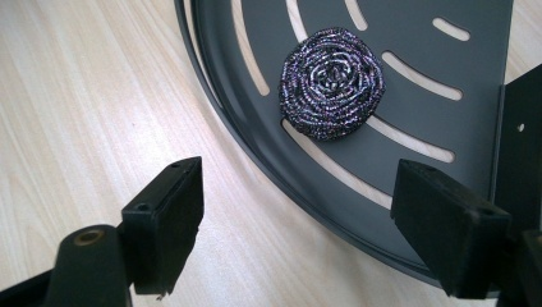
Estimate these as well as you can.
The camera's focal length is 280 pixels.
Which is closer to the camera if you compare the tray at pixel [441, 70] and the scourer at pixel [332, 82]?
scourer

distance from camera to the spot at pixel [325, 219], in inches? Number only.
6.6

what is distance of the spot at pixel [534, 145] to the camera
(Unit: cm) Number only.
14.1

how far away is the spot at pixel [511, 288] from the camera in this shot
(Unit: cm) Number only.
6.0

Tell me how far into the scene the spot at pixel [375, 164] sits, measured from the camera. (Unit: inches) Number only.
6.9

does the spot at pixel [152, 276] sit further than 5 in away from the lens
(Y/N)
N

